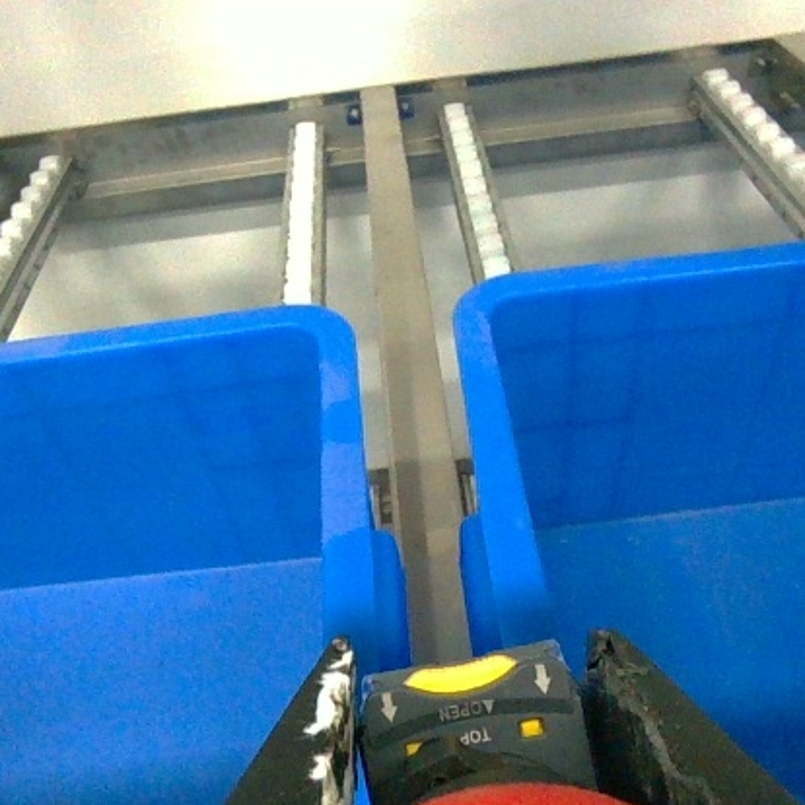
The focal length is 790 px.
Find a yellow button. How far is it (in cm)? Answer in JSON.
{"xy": [481, 671], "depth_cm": 9.8}
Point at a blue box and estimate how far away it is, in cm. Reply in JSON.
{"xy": [745, 452], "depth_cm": 39.6}
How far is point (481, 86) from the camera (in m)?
0.873
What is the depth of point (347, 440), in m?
0.278
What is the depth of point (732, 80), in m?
0.846
